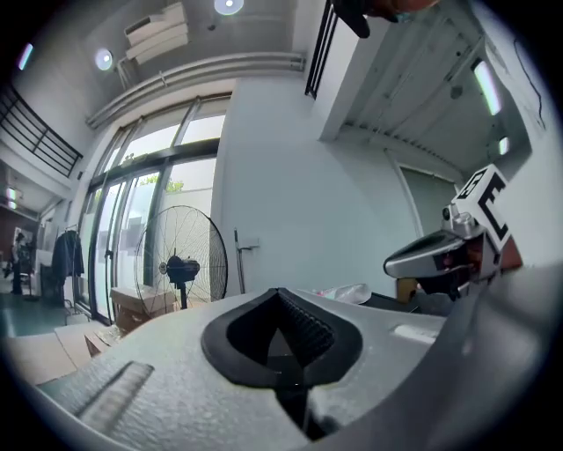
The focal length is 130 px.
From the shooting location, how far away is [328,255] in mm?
1070

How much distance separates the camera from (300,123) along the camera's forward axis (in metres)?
1.52

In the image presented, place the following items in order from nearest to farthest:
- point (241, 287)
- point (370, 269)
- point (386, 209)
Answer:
point (241, 287)
point (370, 269)
point (386, 209)

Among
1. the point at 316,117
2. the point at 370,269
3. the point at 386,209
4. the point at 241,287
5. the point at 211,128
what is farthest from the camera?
the point at 211,128

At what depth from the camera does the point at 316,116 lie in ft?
4.62

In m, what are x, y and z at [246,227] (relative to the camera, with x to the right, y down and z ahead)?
(-0.267, 0.051, 1.089)

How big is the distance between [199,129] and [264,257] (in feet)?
8.46

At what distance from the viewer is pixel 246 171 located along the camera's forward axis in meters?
1.25

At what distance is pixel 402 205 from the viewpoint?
50.56 inches

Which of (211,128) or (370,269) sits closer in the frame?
(370,269)

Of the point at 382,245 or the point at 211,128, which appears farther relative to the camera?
the point at 211,128

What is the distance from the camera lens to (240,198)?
1160 millimetres

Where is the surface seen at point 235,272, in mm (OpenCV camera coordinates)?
(-338, 397, 971)

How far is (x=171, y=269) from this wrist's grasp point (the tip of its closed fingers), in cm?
87.8

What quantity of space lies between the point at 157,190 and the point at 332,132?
2.44 meters

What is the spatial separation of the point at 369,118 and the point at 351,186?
1182mm

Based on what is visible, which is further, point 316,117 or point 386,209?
point 316,117

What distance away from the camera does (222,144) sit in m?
1.34

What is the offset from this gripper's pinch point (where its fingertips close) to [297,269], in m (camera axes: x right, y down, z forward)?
(0.143, 0.327, 0.912)

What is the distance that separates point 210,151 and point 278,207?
1423 millimetres

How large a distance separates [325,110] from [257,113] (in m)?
0.94

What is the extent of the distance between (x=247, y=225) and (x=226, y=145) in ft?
3.24

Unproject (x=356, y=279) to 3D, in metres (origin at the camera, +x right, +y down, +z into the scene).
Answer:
(0.687, 0.514, 1.024)

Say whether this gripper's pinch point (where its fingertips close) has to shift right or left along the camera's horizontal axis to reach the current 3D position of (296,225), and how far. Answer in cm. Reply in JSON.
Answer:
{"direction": "right", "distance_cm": 14.5}

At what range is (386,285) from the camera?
1015 mm

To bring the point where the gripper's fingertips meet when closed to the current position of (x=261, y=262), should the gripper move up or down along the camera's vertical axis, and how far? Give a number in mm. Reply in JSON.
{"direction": "down", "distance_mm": 267}

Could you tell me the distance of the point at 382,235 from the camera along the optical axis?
1.16 metres
